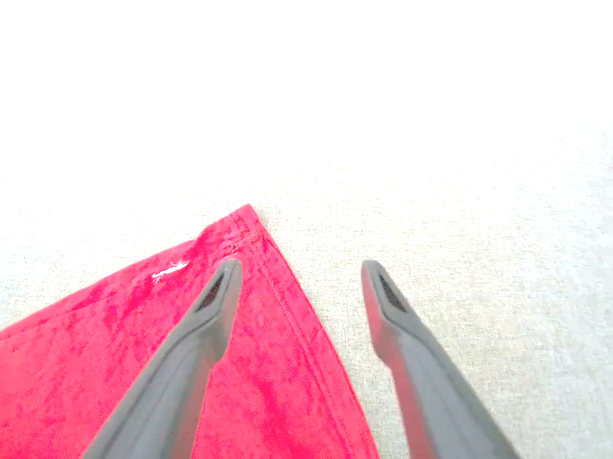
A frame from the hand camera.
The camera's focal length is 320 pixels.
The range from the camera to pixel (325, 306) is 22cm.
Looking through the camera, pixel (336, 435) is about 18cm away.
